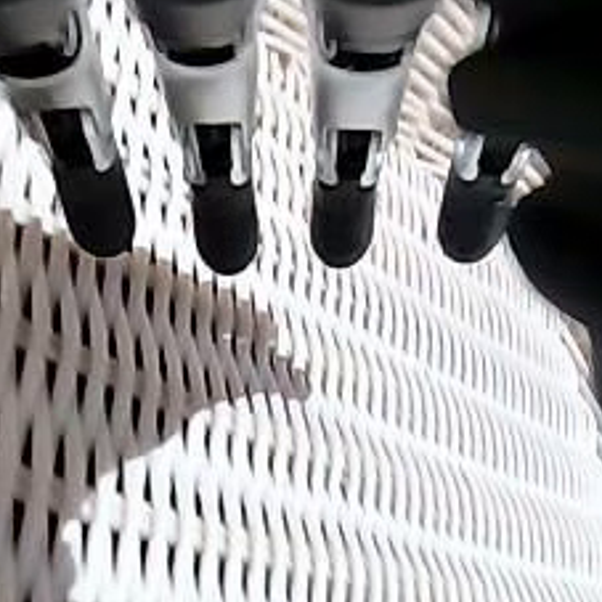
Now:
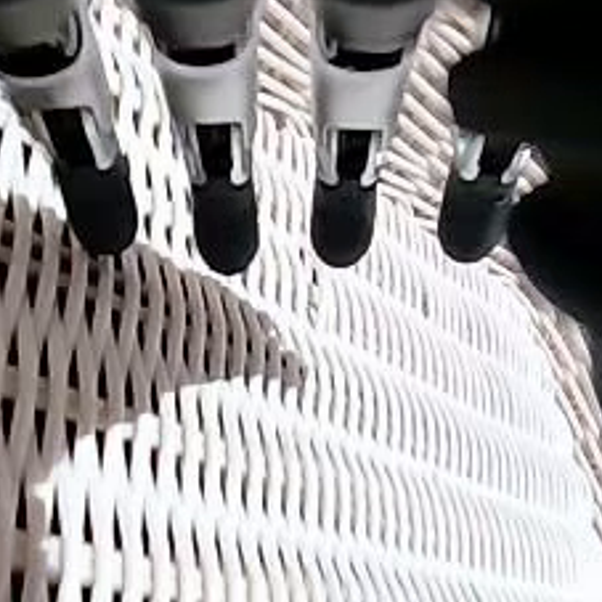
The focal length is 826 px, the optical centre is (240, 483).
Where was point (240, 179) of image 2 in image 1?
on the gripper
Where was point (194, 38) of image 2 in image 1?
on the gripper
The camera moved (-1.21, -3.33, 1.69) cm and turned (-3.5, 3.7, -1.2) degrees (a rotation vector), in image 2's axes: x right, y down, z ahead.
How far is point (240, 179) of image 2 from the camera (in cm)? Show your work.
Same point in image 1: it moves with the camera, so can't triangulate
Depth ~ 14.3 cm
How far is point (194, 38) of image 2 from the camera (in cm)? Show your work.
Same point in image 1: it moves with the camera, so can't triangulate
Depth ~ 11.0 cm
